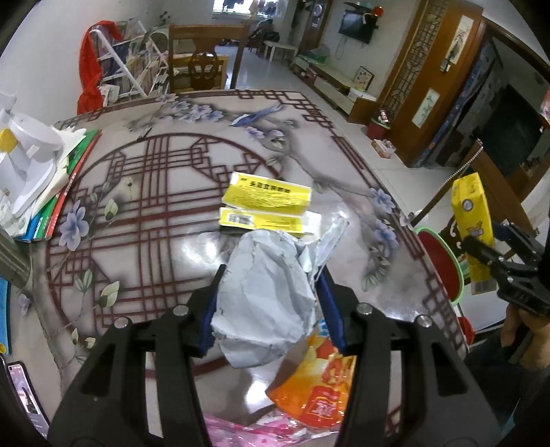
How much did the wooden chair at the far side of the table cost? I can't tell the chair's price from the photo.
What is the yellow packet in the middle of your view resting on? The patterned tablecloth on the table.
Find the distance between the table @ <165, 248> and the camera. It's about 25 cm away.
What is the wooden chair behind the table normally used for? Sitting on.
